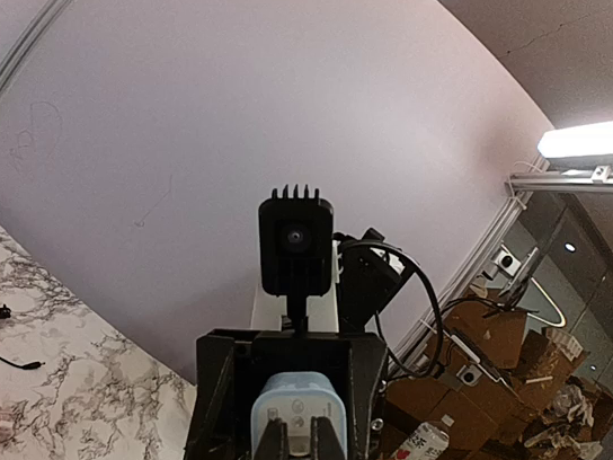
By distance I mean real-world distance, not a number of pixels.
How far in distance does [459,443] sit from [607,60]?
2.554m

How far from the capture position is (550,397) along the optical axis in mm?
2391

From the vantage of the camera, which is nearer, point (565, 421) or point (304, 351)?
point (304, 351)

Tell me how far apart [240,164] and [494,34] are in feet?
6.931

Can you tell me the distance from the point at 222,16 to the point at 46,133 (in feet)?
1.368

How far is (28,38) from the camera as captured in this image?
0.568m

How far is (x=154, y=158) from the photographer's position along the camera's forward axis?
0.655m

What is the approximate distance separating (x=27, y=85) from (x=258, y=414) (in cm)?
83.1

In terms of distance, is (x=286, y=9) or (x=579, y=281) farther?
(x=579, y=281)

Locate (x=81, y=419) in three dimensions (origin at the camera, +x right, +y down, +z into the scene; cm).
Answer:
(-27.7, 23.5, 37.4)

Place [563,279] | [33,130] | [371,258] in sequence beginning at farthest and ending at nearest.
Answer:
[563,279] > [33,130] > [371,258]

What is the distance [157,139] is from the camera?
0.652m

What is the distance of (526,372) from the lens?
2362 mm

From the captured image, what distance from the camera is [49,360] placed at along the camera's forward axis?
41.7cm

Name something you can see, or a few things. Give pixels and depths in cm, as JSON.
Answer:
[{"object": "adapter", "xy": [298, 405], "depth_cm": 9.7}]

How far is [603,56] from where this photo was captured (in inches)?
59.63

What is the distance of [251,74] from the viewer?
0.667 meters

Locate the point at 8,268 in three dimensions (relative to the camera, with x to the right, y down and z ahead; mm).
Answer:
(-497, 63, 499)
